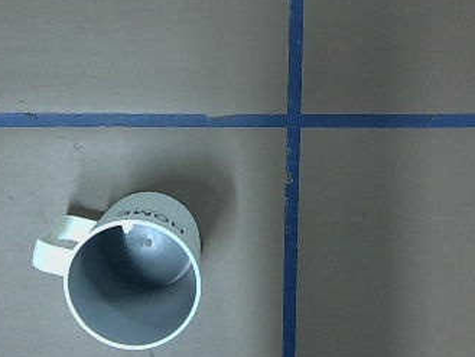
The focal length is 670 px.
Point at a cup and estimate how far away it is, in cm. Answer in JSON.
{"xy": [127, 265], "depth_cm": 50.7}
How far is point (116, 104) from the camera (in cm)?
49.0
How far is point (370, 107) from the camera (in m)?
0.490
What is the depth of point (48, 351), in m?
0.519
